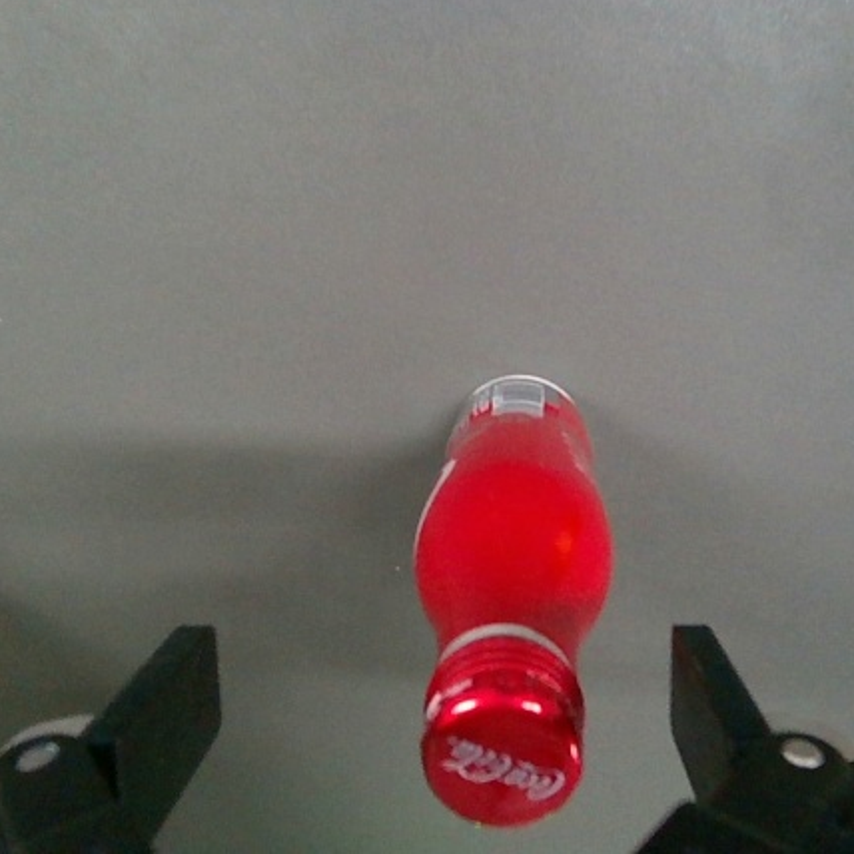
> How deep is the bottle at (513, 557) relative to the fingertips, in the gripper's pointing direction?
About 1 cm
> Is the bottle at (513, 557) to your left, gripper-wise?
Nope
